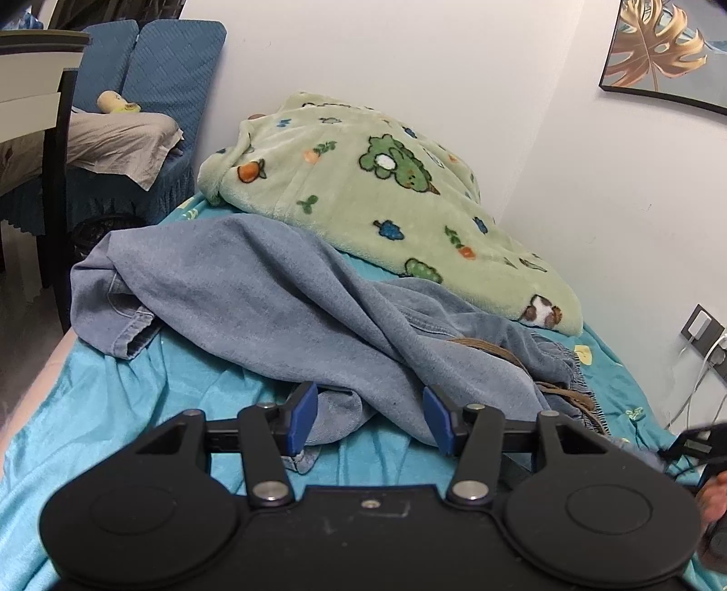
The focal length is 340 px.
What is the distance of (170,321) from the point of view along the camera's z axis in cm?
26.4

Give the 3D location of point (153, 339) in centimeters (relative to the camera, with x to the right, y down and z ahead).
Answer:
(-21.1, 2.7, 27.8)

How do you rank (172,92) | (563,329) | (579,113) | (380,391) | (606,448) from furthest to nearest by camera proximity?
(579,113)
(172,92)
(563,329)
(380,391)
(606,448)

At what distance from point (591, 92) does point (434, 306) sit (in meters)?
1.140

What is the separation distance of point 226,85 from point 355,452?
3.951ft

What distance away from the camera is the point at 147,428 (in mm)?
203

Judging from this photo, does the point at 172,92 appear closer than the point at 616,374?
No

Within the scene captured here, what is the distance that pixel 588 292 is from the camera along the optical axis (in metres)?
0.843

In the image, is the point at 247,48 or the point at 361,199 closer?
the point at 361,199

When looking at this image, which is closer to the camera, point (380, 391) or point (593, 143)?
point (380, 391)

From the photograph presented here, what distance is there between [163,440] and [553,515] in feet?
0.316

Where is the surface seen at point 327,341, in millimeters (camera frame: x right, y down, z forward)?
(-35, 24, 273)

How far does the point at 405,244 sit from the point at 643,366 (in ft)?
2.138

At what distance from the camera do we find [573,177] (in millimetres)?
941

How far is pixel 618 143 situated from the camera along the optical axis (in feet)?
2.416

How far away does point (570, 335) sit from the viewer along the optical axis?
0.641 m

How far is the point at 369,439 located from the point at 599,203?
990 mm

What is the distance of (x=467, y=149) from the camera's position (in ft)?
3.794

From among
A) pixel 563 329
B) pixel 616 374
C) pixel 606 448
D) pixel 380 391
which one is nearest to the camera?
pixel 606 448

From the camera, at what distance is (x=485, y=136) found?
44.59 inches

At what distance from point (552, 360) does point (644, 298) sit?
48.4 centimetres

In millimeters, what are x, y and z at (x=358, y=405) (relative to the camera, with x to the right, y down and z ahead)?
(-10, 73, 257)

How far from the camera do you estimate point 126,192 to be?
0.666m
